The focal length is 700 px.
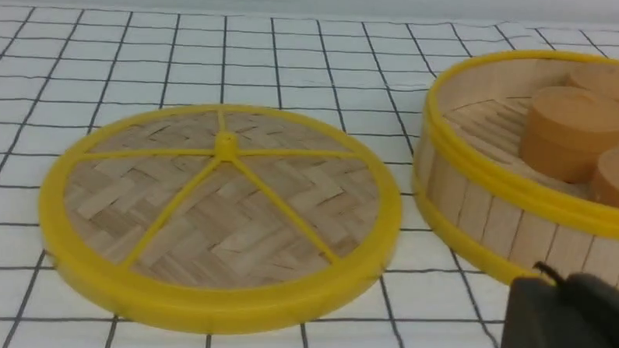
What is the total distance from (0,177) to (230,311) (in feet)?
0.665

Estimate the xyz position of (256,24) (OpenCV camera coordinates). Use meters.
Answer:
(-0.055, -0.155, 0.722)

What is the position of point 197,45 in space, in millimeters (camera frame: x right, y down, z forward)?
(-107, -122, 662)

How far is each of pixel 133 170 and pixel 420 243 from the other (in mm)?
180

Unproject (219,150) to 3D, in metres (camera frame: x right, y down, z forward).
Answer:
(-0.057, -0.015, 0.439)

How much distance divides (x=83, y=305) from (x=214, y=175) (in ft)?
0.357

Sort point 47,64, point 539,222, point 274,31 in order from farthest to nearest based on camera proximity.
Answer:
point 274,31
point 47,64
point 539,222

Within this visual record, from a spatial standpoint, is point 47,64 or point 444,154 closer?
point 444,154

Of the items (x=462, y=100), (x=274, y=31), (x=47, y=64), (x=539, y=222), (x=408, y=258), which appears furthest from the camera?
(x=274, y=31)

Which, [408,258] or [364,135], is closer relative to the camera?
[408,258]

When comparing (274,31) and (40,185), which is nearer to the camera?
(40,185)

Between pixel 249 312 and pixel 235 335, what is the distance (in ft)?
0.045

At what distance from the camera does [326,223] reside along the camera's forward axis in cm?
40.7

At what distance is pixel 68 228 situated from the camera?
384 millimetres

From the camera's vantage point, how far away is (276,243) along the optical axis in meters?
0.388

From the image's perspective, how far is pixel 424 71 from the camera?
2.131 feet

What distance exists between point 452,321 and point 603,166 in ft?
0.392

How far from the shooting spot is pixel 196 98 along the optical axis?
0.568 m

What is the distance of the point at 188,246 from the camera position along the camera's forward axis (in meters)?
0.378

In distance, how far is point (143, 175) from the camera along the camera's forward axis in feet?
1.384

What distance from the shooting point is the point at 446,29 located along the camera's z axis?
0.750m

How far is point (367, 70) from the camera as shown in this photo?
2.109ft

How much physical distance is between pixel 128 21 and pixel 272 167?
0.339 meters
